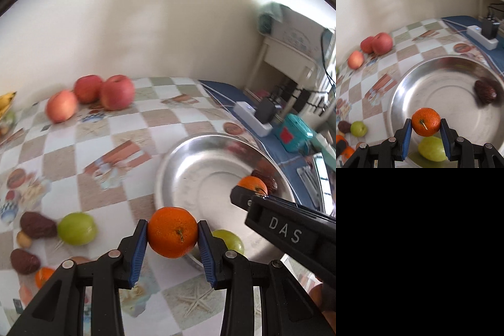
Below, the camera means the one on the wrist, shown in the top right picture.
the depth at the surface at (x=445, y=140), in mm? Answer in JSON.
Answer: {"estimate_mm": 78}
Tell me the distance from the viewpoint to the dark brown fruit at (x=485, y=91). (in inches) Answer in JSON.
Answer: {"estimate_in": 5.8}
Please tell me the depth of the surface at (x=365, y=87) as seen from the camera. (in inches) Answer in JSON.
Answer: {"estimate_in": 10.1}
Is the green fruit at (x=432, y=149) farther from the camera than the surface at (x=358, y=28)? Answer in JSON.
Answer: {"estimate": false}
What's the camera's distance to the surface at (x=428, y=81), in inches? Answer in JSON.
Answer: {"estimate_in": 8.5}
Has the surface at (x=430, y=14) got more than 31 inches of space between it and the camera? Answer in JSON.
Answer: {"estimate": false}
